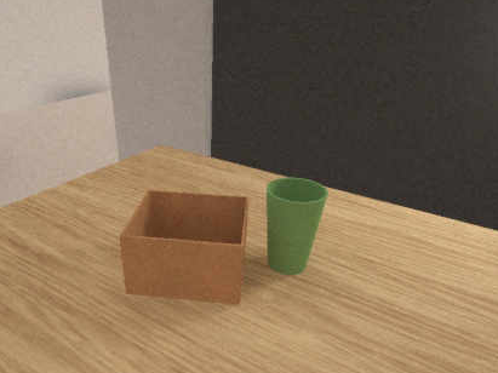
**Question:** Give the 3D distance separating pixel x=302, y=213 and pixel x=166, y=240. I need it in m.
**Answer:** 0.160

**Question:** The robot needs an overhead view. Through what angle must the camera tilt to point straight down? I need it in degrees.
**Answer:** 66

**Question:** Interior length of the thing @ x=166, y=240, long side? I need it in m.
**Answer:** 0.132

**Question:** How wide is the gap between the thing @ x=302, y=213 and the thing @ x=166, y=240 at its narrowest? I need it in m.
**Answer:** 0.024

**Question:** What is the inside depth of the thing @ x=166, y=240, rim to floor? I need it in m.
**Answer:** 0.079

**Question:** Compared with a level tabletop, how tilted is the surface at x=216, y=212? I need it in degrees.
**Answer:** 90

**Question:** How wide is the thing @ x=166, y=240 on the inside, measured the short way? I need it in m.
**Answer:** 0.117

